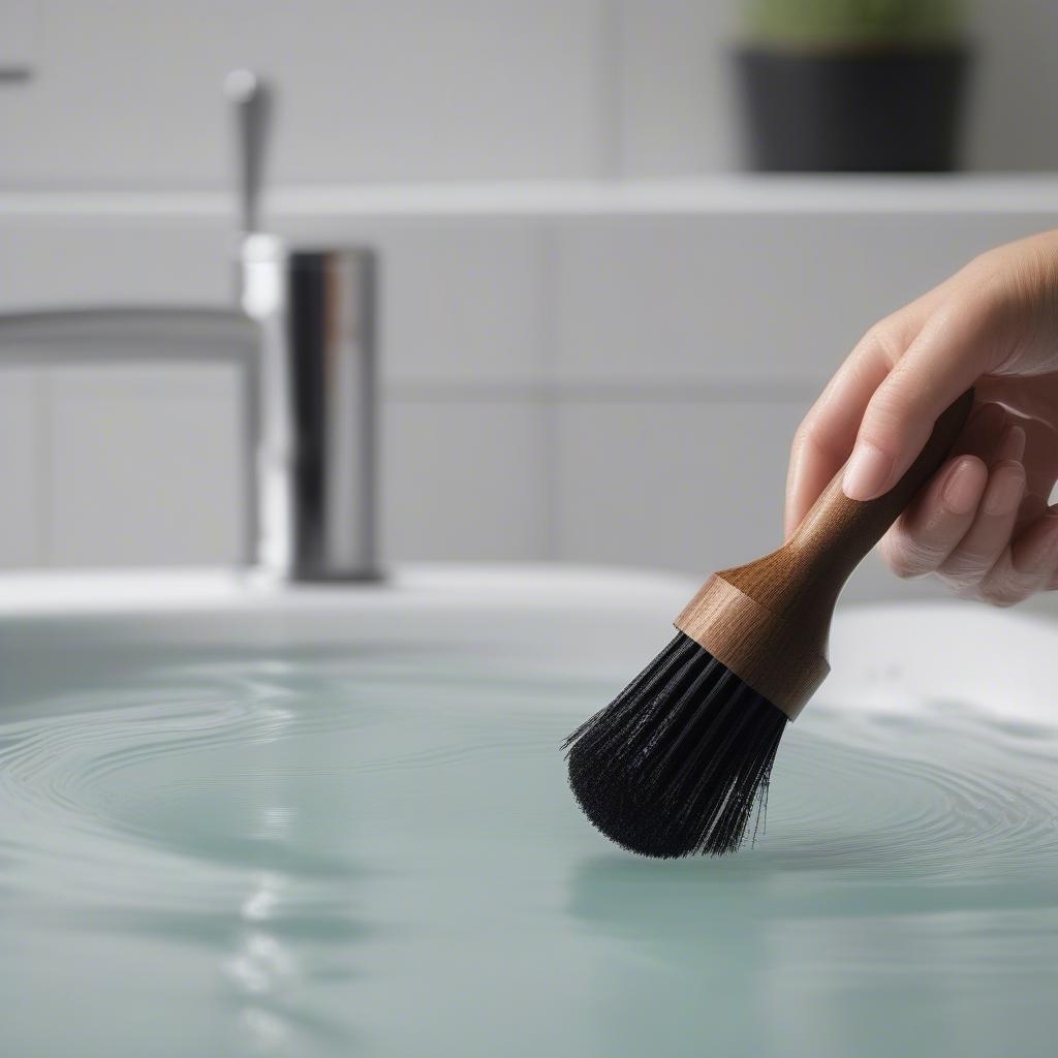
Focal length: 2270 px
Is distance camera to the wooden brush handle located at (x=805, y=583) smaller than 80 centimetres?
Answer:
Yes.
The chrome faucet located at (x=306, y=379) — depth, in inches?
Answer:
About 33.3 inches.
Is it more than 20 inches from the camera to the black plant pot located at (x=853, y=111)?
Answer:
Yes.
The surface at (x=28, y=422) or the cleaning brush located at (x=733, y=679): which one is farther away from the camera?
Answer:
The surface at (x=28, y=422).
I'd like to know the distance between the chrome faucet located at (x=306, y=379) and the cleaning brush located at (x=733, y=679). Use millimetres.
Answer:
About 320 millimetres.
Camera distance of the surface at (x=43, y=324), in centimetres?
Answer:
About 80.2 centimetres.
